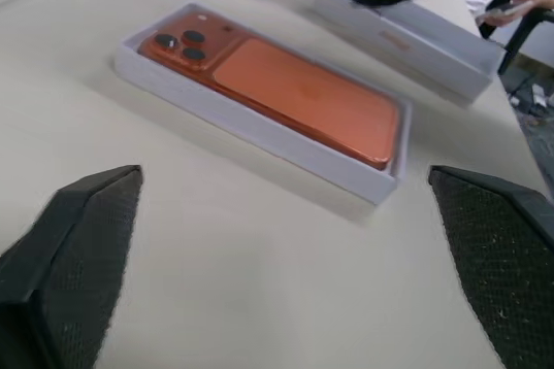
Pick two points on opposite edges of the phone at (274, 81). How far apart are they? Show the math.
Real span ≈ 15.4 cm
Opposite edges: (161, 27), (395, 139)
Span in pixels = √((395 − 161)² + (139 − 27)²) = 259 px
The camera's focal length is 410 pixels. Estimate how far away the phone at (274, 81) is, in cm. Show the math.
Depth = focal length × real span / span in pixels = 410 × 15.4 / 259 = 24.4 cm
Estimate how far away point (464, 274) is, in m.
0.085
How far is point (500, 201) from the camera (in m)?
0.074
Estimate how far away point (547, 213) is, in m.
0.068
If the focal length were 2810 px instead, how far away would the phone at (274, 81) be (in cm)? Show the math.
Depth = focal length × real span / span in pixels = 2810 × 15.4 / 259 = 167.1 cm
